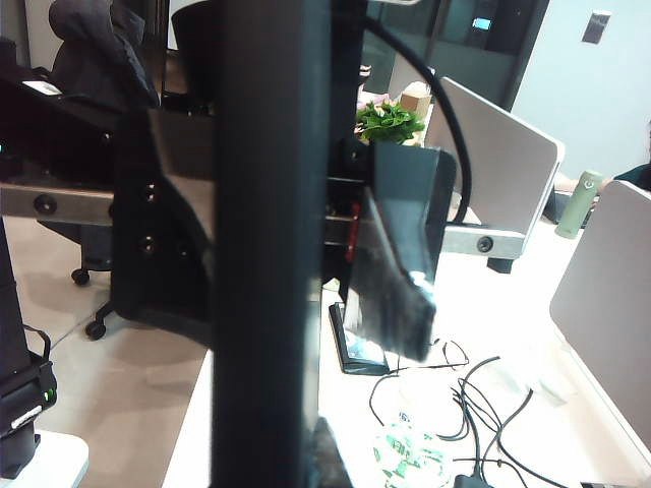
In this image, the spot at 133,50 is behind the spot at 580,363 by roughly 0.48 metres.
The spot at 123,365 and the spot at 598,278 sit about 1.50 metres from each other.
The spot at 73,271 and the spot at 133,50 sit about 1.11 metres from each other.
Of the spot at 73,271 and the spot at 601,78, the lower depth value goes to the spot at 73,271.
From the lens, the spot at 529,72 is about 3.76 metres away.
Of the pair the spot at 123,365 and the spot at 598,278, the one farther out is the spot at 123,365.
